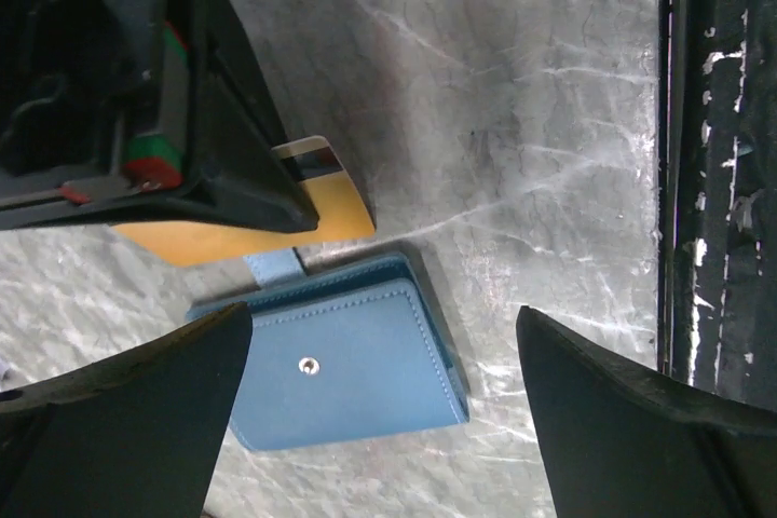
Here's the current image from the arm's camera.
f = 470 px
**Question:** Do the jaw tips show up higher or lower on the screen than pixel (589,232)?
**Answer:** lower

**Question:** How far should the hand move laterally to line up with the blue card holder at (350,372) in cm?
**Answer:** left by 1.4

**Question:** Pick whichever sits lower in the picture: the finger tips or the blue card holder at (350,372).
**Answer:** the blue card holder at (350,372)

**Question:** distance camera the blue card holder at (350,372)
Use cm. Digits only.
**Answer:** 18.6

